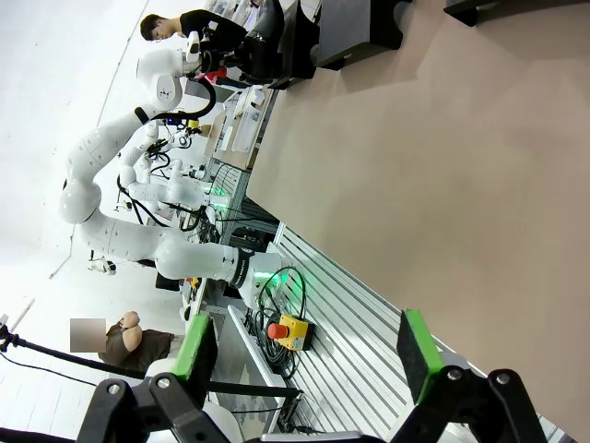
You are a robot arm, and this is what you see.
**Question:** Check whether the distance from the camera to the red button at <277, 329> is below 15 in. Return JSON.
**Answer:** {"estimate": false}

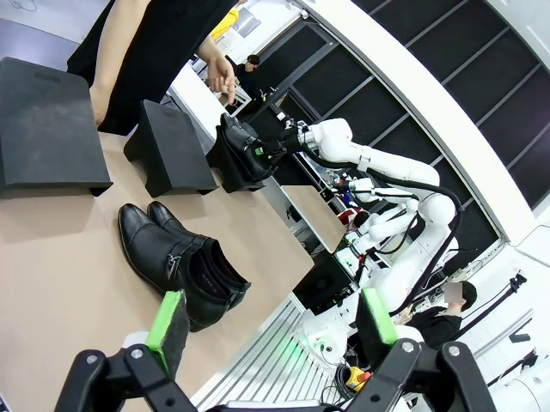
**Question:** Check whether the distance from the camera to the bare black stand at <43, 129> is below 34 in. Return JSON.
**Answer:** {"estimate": true}

